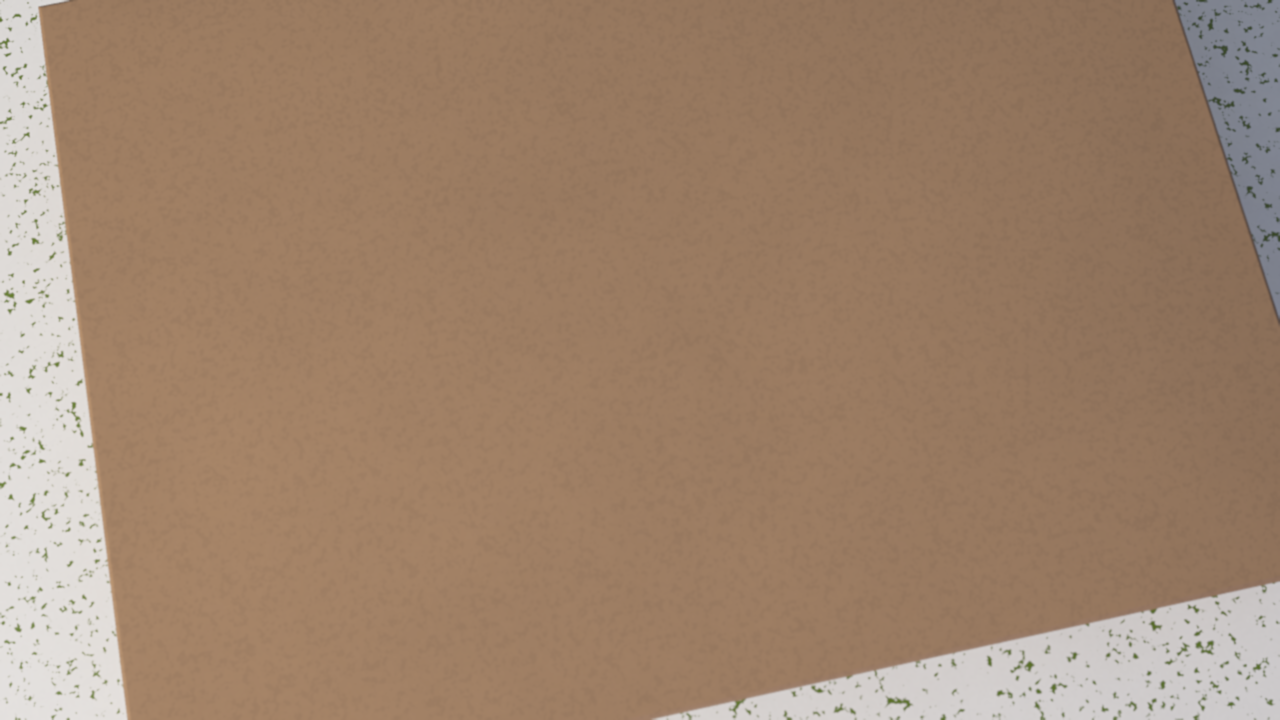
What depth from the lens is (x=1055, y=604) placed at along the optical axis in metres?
0.199

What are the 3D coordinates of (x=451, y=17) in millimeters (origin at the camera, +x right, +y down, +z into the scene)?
(-30, -54, 221)

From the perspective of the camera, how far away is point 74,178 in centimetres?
21.6

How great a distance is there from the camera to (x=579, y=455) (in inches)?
8.07

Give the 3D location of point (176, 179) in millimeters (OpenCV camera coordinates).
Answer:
(-71, -28, 215)

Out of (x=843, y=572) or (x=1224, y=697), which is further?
(x=1224, y=697)

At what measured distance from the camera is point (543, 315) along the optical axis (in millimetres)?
210

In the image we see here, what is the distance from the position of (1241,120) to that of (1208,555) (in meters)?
0.087

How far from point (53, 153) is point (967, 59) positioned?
0.157 metres

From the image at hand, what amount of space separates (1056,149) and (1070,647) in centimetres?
7.9

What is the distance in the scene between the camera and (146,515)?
0.204 m

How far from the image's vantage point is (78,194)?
215 mm

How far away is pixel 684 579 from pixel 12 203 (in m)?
0.137

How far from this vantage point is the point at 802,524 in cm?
20.2

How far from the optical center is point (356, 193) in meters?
0.215

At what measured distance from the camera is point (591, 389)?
20.7 centimetres

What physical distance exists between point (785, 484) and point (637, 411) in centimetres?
2.4

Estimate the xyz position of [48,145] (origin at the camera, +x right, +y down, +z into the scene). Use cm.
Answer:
(-10.4, -3.8, 24.8)

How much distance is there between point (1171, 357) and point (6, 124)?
0.199 metres
